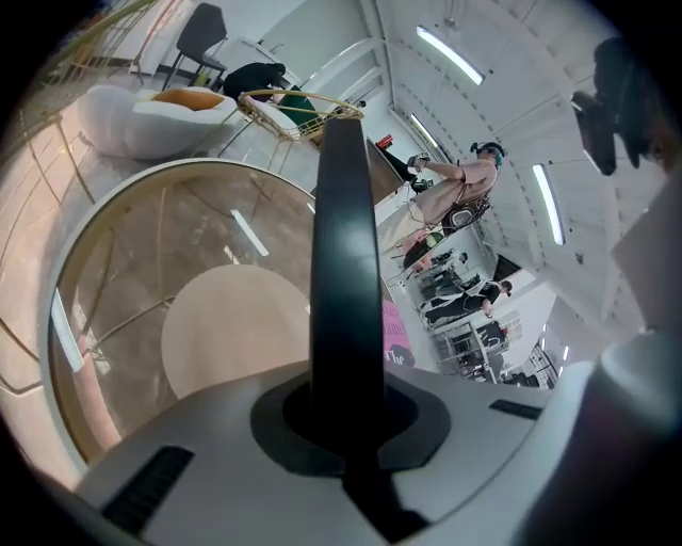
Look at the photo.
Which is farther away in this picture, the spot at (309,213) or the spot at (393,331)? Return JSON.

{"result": "spot at (309,213)"}

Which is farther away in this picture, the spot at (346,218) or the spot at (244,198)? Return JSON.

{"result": "spot at (244,198)"}

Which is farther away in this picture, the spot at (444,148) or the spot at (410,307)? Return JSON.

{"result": "spot at (444,148)"}

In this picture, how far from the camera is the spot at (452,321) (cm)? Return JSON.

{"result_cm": 279.2}

